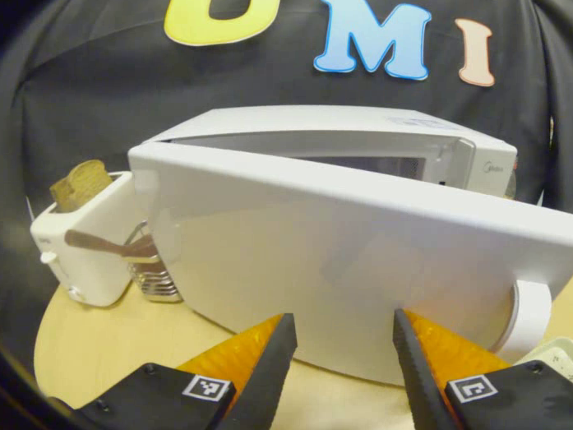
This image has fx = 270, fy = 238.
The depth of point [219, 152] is 16.5 centimeters.
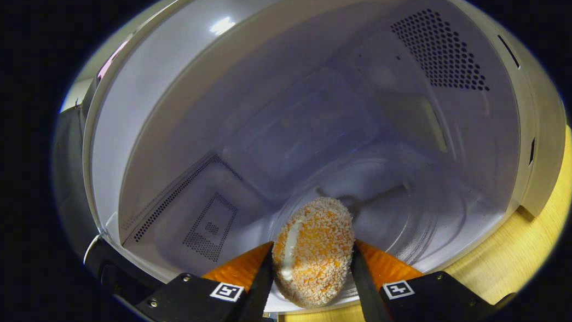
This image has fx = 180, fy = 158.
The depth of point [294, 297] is 8.6 centimeters.
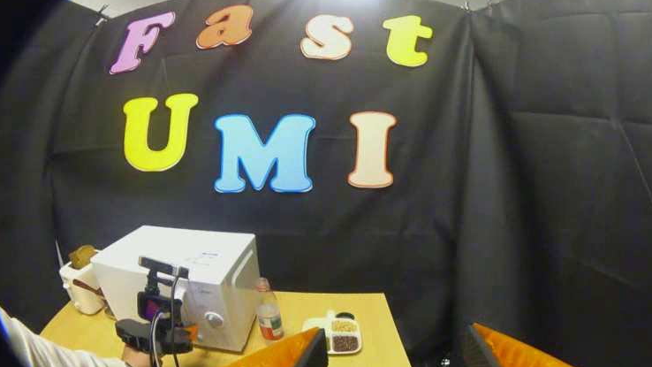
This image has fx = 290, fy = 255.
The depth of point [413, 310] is 98.1 centimeters.
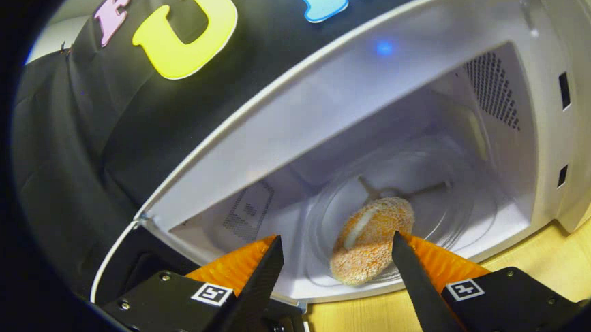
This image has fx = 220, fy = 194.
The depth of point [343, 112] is 7.9 centimeters.
